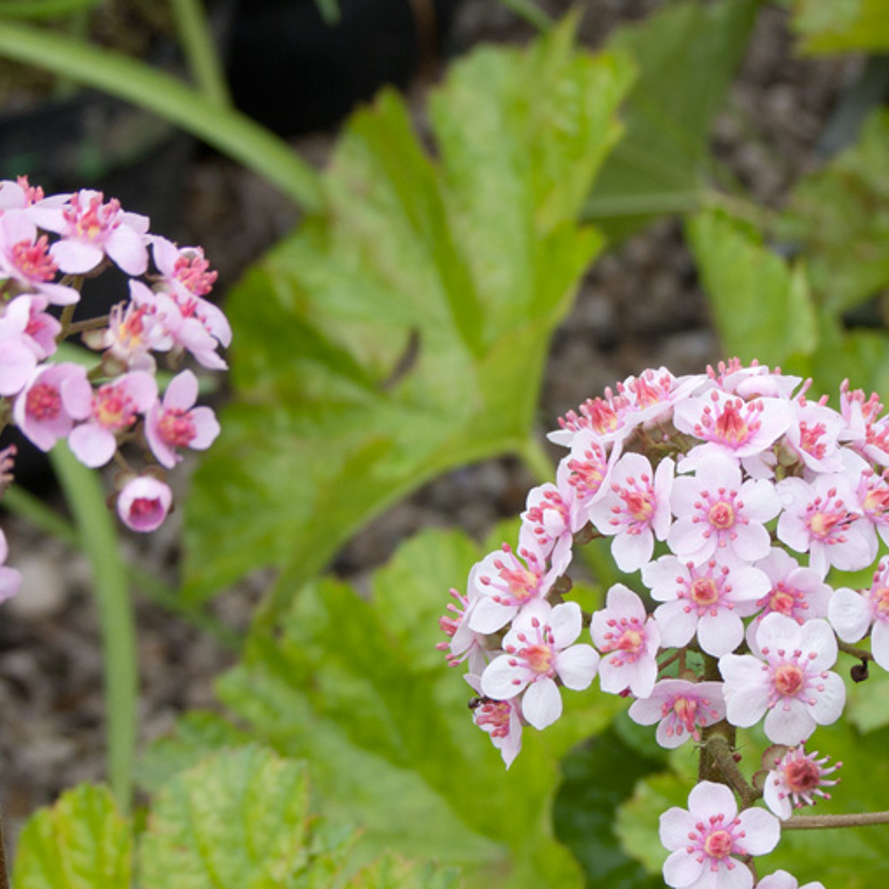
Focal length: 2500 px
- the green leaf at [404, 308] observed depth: 48 cm
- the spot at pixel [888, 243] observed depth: 50 cm
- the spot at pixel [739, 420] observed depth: 23 cm
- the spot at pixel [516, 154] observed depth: 47 cm
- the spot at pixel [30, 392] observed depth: 22 cm
